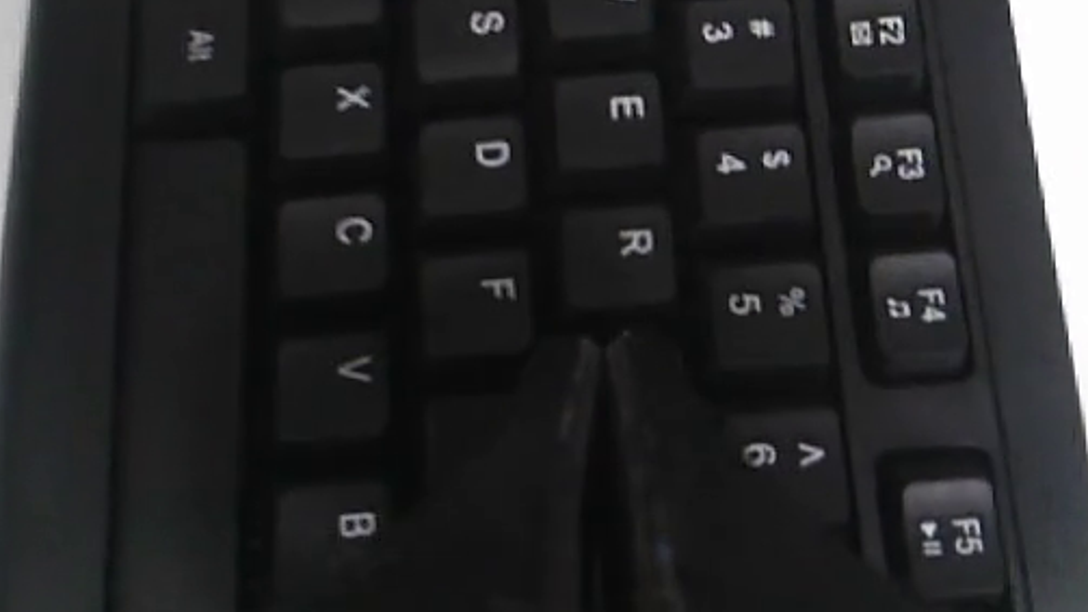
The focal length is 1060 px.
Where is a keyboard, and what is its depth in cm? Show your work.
Position in the image: (200, 342)
Edges: (9, 211), (1041, 211)
Span in the image = 1041 - 9 = 1032 px
Physical span ≈ 14.1 cm
Distance from the camera = focal length · physical span / span in the image = 1060 · 14.1 / 1032 = 14.5 cm
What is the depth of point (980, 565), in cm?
12.8
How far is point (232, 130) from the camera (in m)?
0.146
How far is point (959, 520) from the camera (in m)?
0.130
